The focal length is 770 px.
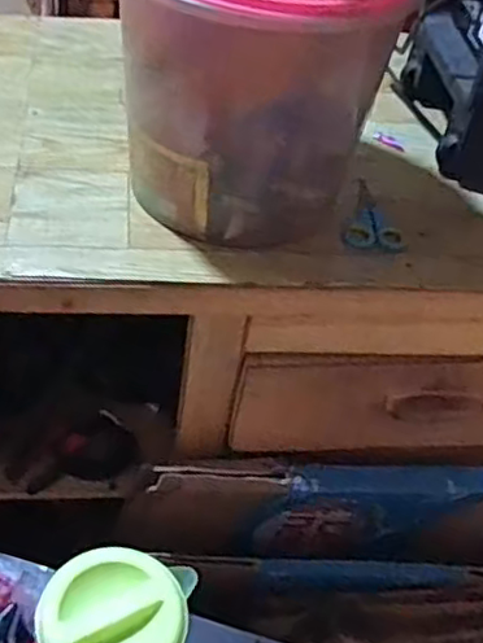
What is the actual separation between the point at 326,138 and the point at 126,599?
0.425 m

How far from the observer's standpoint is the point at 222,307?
2.303ft

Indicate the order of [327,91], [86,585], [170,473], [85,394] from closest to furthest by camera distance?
[86,585]
[327,91]
[170,473]
[85,394]

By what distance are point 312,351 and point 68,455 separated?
1.019ft

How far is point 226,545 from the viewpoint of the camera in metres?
0.889

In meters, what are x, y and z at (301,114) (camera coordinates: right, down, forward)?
(0.051, -0.178, 0.672)

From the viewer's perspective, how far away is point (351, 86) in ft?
2.184

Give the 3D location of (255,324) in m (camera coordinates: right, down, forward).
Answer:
(0.012, 0.003, 0.722)

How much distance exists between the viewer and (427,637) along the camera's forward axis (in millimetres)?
902

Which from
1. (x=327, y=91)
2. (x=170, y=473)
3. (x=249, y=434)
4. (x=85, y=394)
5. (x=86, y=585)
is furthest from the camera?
(x=85, y=394)

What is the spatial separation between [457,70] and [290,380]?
36.6 centimetres

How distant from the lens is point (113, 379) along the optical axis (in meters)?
0.910

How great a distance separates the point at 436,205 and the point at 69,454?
48.1 cm

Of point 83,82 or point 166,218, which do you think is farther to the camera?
point 83,82

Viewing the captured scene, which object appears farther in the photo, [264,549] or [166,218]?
[264,549]

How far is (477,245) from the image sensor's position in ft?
2.507

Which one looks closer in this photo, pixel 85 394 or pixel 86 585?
pixel 86 585

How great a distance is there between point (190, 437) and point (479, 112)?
0.438 metres

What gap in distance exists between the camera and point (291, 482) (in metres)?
0.769

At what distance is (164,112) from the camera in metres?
0.647

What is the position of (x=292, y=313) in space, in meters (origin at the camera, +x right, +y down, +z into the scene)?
(0.046, -0.008, 0.715)

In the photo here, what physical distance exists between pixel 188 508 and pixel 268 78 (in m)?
0.467

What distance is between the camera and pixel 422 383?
0.786 meters
